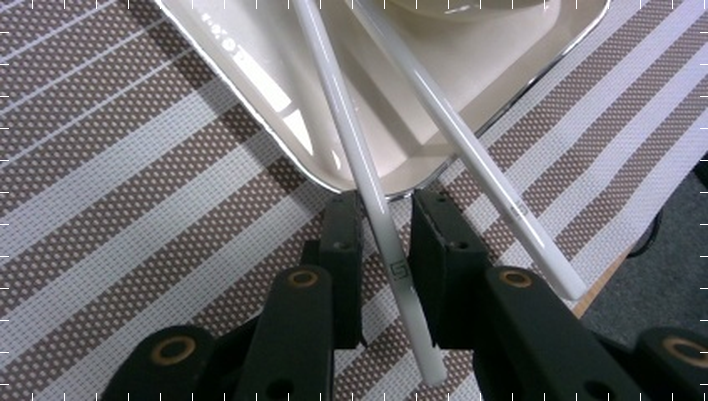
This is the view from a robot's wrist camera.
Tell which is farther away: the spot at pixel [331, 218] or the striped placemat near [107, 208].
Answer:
I'd go with the striped placemat near [107, 208].
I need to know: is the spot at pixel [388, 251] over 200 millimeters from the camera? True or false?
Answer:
False.
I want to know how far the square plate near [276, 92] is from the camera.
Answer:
Approximately 123 millimeters.
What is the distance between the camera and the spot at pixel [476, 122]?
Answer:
It's roughly 124 millimeters from the lens.
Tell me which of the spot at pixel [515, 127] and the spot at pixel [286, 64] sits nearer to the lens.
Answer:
The spot at pixel [286, 64], by the look of it.
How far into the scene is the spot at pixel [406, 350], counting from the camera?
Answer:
Maybe 126 millimeters.
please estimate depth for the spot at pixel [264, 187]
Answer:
I'd estimate 120 millimeters.
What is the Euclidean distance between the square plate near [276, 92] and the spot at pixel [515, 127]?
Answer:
Approximately 94 millimeters.
